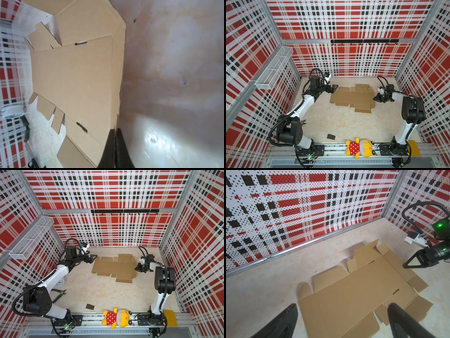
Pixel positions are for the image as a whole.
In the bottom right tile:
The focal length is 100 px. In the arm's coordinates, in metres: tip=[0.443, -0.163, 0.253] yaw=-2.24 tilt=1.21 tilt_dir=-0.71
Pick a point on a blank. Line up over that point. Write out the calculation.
Blank: pixel (352, 295)
Going straight down, the gripper lands at: (332, 335)
Offset right in the image ≈ 0.065 m
Offset up in the image ≈ 0.106 m
Image right, in the arm's axes = (cos(yaw), sin(yaw)) = (cos(-2.24), sin(-2.24)) = (-0.620, -0.784)
Image up, in the arm's axes = (-sin(yaw), cos(yaw)) = (0.784, -0.620)
Move = offset right * image right + offset up * image up = 0.065 * (-0.620, -0.784) + 0.106 * (0.784, -0.620) = (0.043, -0.117) m
Target = tip + move = (0.443, -0.163) + (0.043, -0.117) = (0.486, -0.280) m
Length of the move = sqrt(0.043^2 + (-0.117)^2) = 0.125 m
Lined up before the move (within 0.02 m)? 0.125 >= 0.02, so no
